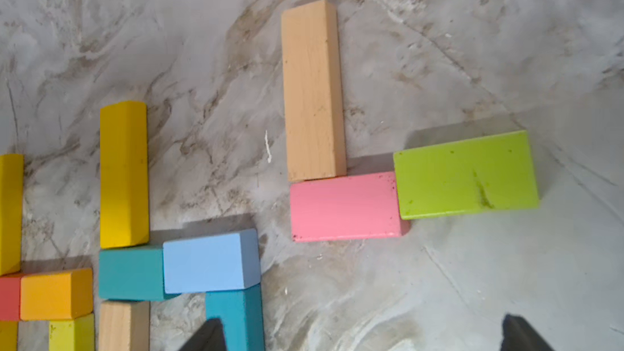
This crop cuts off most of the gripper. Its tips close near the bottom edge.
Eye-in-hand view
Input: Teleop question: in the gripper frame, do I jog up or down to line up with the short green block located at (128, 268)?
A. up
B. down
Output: B.
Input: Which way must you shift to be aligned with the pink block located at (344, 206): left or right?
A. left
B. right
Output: A.
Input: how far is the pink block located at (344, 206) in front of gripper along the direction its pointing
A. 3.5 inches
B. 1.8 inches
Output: A.
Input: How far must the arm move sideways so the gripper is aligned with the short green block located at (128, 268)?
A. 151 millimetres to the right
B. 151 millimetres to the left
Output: B.
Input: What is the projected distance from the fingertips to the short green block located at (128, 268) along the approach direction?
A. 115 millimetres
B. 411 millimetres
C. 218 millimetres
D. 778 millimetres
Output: A.
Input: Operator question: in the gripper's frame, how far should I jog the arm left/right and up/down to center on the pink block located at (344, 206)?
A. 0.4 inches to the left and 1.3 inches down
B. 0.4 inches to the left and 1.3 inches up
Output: A.
